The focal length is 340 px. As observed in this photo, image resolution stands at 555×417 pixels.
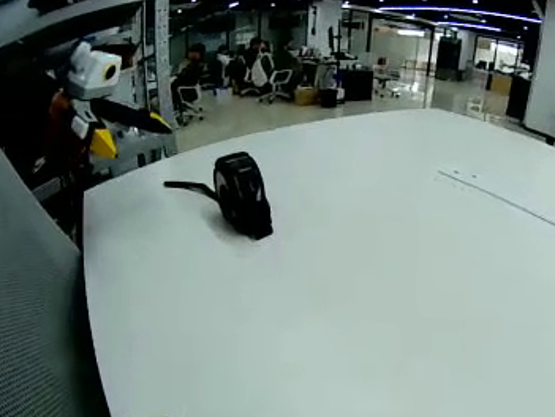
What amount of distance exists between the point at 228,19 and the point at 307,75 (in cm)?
279.0

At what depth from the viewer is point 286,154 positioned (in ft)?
2.267

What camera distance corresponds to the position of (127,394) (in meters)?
0.226

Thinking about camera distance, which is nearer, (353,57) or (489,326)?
(489,326)

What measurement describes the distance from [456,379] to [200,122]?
15.332ft

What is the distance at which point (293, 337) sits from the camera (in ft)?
0.873

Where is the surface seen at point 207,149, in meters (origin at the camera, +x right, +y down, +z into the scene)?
(-0.167, -0.141, 0.775)

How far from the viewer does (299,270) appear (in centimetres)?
34.6

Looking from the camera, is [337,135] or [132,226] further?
[337,135]

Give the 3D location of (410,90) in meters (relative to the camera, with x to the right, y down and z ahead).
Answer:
(2.143, -2.119, 5.244)

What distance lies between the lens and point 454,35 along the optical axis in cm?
540.0

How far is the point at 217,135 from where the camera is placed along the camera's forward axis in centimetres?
373.5

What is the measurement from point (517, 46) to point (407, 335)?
6767 millimetres

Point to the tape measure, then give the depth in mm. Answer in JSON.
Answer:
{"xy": [241, 193], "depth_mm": 397}

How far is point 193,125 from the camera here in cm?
440.2

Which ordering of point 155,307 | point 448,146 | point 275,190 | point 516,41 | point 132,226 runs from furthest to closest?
1. point 516,41
2. point 448,146
3. point 275,190
4. point 132,226
5. point 155,307

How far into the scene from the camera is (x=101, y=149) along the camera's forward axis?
0.390 metres

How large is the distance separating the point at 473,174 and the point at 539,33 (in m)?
5.581
